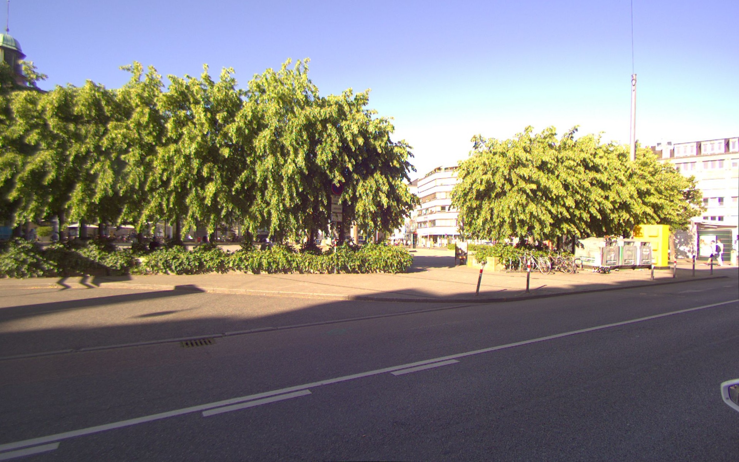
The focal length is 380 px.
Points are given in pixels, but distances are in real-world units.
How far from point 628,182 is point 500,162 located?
31.3 feet

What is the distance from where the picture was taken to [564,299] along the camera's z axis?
9.97 meters

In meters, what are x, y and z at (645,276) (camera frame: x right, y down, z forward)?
(11.56, 1.72, 16.05)

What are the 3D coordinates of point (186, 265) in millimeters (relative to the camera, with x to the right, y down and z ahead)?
(-6848, 1111, 13986)

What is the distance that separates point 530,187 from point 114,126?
17550 millimetres

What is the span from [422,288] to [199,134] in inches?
361

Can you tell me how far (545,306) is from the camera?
29.0 ft

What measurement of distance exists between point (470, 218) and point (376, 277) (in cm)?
782

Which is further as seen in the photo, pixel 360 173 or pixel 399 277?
pixel 360 173

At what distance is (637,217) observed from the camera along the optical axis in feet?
75.1

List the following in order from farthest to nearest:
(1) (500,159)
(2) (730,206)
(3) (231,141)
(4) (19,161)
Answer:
(2) (730,206)
(1) (500,159)
(3) (231,141)
(4) (19,161)

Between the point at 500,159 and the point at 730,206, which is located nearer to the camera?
the point at 500,159

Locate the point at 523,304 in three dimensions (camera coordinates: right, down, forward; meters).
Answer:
(3.67, 1.65, 9.19)

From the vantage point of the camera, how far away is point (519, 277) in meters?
14.5

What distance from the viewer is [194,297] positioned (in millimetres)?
9424

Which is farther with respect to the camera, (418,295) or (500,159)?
(500,159)

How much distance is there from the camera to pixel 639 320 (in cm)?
707

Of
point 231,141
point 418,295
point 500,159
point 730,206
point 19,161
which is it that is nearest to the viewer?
point 418,295

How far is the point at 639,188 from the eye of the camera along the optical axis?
21.1 metres

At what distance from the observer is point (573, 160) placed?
19.6 m

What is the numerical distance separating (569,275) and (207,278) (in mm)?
13845

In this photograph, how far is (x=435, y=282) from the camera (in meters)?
12.8

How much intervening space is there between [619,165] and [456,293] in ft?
55.3
